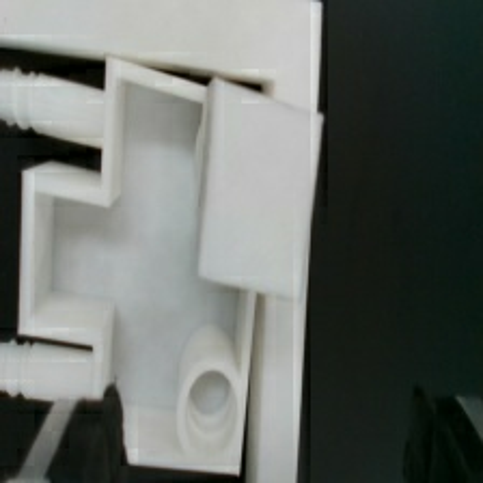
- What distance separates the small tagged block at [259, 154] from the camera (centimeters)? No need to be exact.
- ~9cm
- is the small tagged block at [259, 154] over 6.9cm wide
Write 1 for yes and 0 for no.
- 0
